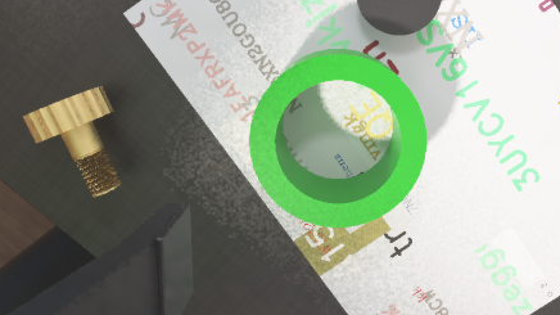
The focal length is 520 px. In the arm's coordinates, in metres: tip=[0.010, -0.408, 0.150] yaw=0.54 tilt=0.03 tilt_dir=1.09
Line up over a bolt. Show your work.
Bolt: at (78, 135)
Spot straight below the gripper: (353, 97)
Gap right in the image: about -0.171 m
Gap up in the image: about -0.020 m
Image right, in the arm's axes = (cos(yaw), sin(yaw)) = (cos(0.54), sin(0.54)) = (0.858, 0.514)
Image up, in the arm's axes = (-sin(yaw), cos(yaw)) = (-0.514, 0.858)
Move = gap right * image right + gap up * image up = -0.171 * (0.858, 0.514) + (-0.020) * (-0.514, 0.858) = (-0.136, -0.105) m
Target = tip + move = (0.010, -0.408) + (-0.136, -0.105) = (-0.126, -0.513) m
Length of the move = sqrt((-0.136)^2 + (-0.105)^2) = 0.172 m
Lined up already (within 0.02 m)? 0.172 >= 0.02, so no
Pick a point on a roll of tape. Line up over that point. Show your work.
Roll of tape: at (348, 192)
Spot straight below the gripper: (353, 97)
Gap right in the image: about -0.004 m
Gap up in the image: about -0.057 m
Image right, in the arm's axes = (cos(yaw), sin(yaw)) = (cos(0.54), sin(0.54)) = (0.858, 0.514)
Image up, in the arm's axes = (-sin(yaw), cos(yaw)) = (-0.514, 0.858)
Move = gap right * image right + gap up * image up = -0.004 * (0.858, 0.514) + (-0.057) * (-0.514, 0.858) = (0.026, -0.051) m
Target = tip + move = (0.010, -0.408) + (0.026, -0.051) = (0.036, -0.459) m
Length of the move = sqrt(0.026^2 + (-0.051)^2) = 0.057 m
Lined up already (within 0.02 m)? 0.057 >= 0.02, so no
